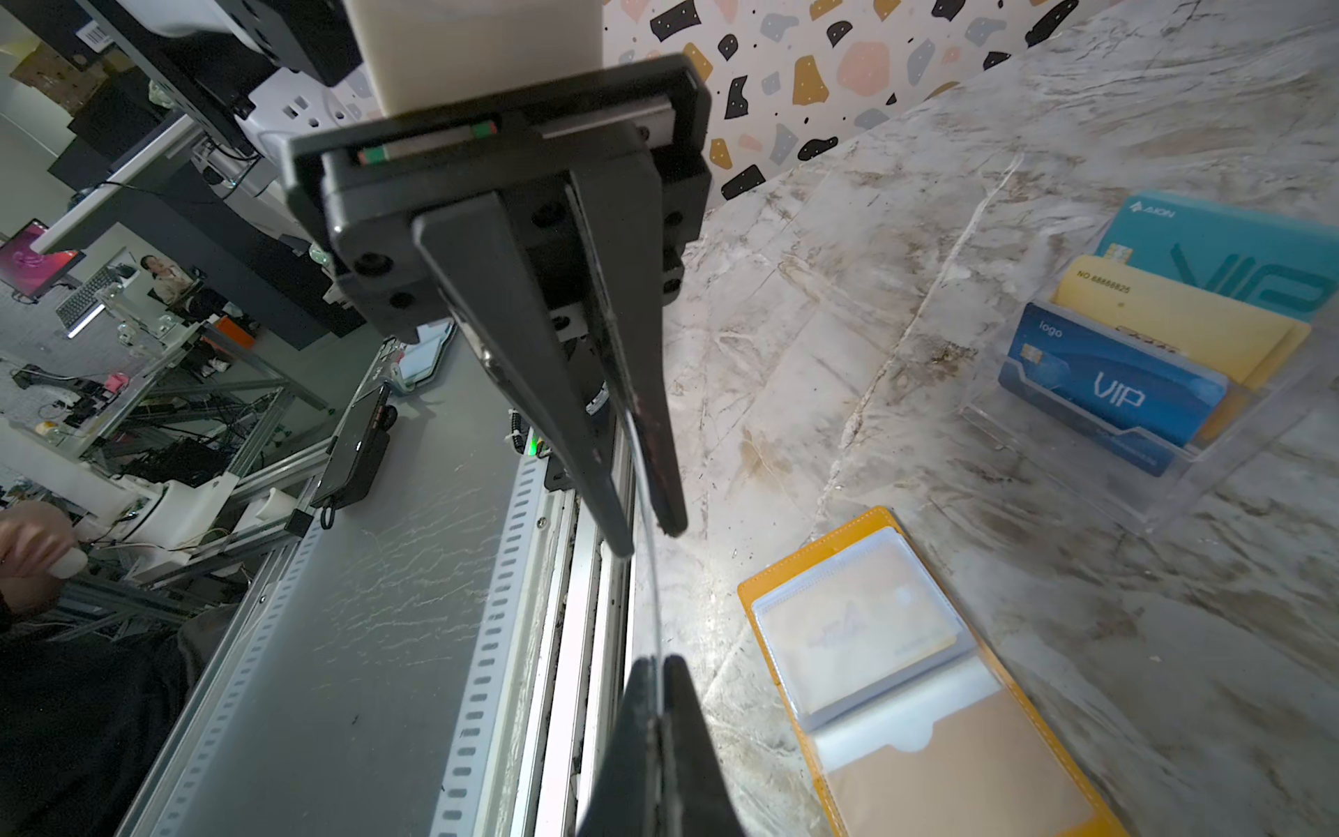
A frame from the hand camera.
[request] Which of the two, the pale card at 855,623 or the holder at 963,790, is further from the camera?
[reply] pale card
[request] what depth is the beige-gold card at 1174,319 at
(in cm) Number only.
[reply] 22.2
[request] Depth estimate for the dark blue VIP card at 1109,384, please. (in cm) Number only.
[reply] 23.4
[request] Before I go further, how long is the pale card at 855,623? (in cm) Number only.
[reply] 9.5
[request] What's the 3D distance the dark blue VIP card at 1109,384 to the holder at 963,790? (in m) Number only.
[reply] 0.193
